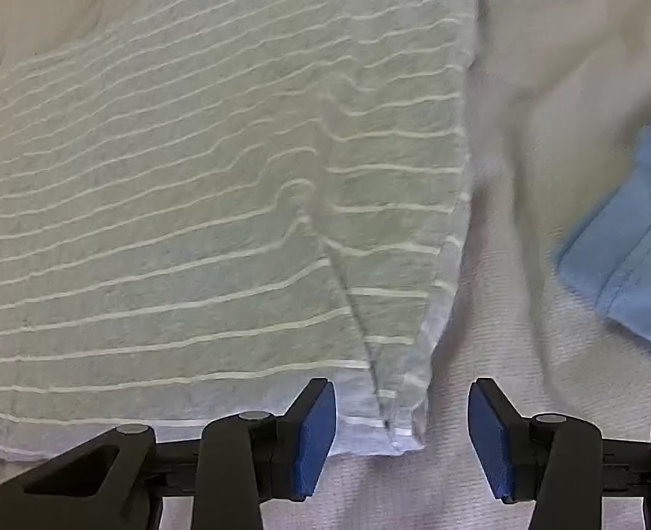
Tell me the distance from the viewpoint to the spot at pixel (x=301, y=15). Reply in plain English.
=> Approximately 322 mm.
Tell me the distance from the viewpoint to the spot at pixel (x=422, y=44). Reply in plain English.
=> Approximately 277 mm.
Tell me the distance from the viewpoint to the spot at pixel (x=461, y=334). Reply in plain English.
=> Approximately 223 mm.
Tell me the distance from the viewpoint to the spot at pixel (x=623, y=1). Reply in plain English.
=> Approximately 237 mm.
